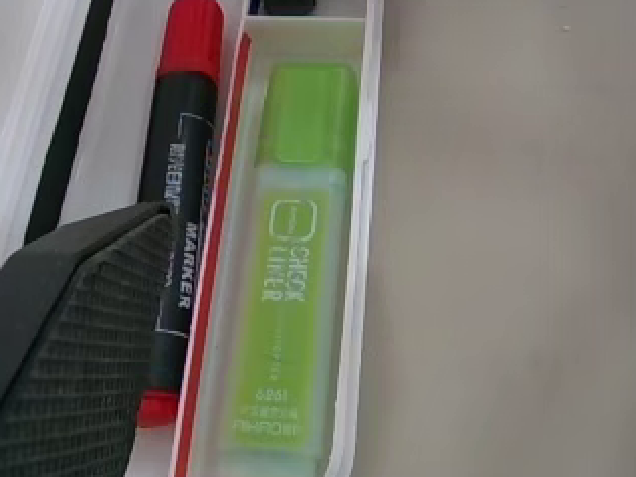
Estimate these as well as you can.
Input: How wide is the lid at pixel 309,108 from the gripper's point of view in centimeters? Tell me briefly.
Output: It measures about 2.5 cm.
